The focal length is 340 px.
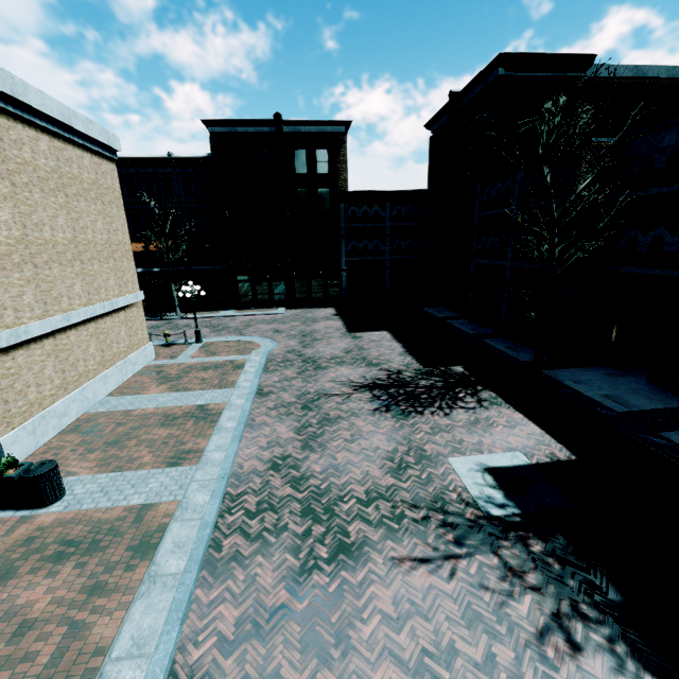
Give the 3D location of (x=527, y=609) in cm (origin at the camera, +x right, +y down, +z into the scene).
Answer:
(297, 426, 536)

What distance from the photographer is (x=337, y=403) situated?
12438 mm

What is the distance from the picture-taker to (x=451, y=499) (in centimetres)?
769

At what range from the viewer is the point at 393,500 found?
7711 mm

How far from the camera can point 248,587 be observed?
5.85 m

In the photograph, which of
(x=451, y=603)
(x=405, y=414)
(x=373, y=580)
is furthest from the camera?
(x=405, y=414)

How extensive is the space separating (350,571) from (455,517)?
2.55m

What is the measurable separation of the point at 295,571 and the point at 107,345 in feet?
40.7

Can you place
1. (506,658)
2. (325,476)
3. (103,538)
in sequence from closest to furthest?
(506,658)
(103,538)
(325,476)

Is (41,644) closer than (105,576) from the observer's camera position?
Yes

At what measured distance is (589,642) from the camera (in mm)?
4902

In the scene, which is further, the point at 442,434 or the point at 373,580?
the point at 442,434

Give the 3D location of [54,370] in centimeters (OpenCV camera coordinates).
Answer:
(-921, 101, 1098)

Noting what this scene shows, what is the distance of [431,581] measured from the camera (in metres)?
5.84

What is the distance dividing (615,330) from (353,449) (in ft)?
41.5

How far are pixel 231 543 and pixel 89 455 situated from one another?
5717 millimetres

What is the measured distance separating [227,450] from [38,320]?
23.6ft

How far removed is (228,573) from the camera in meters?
6.11

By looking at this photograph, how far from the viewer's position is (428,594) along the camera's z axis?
222 inches

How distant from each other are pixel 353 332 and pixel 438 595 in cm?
1727

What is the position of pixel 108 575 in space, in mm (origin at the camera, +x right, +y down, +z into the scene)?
(-4086, 4180, 6012)

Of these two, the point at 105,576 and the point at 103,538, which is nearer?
the point at 105,576

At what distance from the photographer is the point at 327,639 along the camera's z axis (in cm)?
504
